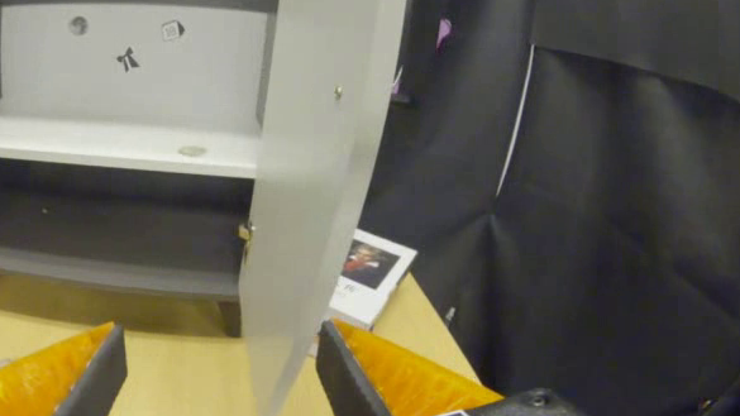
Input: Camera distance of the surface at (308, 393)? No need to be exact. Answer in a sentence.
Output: In this image, the depth of the surface at (308, 393) is roughly 54cm.
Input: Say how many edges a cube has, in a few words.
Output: Twelve edges
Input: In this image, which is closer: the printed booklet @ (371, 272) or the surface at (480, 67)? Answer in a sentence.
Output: Between the printed booklet @ (371, 272) and the surface at (480, 67), the one that comes first in depth is the printed booklet @ (371, 272).
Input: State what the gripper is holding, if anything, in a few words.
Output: Nothing visible
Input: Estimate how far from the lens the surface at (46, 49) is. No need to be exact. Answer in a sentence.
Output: The distance from the camera to the surface at (46, 49) is 46cm.
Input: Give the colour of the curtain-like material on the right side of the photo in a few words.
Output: Black
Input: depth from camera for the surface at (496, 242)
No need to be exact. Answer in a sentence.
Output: The camera's distance to the surface at (496, 242) comes out to 123cm.
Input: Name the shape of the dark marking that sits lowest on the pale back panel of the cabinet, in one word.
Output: Bow
